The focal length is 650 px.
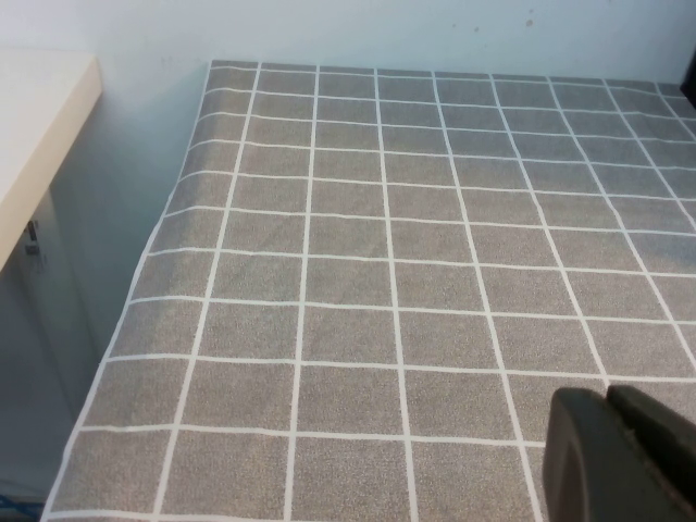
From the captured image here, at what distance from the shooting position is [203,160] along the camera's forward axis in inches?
18.14

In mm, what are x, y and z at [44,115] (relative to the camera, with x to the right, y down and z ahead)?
(-225, -116, 497)

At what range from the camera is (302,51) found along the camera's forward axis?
58.7 cm

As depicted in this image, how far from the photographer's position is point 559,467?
0.105 metres

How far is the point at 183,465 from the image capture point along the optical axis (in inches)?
10.74

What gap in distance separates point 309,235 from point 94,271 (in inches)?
17.36

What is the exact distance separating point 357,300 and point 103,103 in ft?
1.271

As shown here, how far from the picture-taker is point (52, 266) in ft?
2.182

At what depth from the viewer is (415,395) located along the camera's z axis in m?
0.309

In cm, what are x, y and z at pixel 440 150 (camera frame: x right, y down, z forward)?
(7.2, -8.9, 49.1)

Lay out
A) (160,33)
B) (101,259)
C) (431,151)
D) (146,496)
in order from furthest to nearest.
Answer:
(101,259) > (160,33) > (431,151) > (146,496)

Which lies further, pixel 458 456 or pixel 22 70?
pixel 22 70

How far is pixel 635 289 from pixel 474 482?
0.567 ft

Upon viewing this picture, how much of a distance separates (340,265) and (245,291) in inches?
2.31

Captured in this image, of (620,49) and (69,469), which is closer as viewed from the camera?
(69,469)

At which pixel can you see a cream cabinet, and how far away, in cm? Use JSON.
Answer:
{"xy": [34, 131], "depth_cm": 47.9}

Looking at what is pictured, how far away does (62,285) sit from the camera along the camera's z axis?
688 mm

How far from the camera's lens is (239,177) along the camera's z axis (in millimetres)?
447
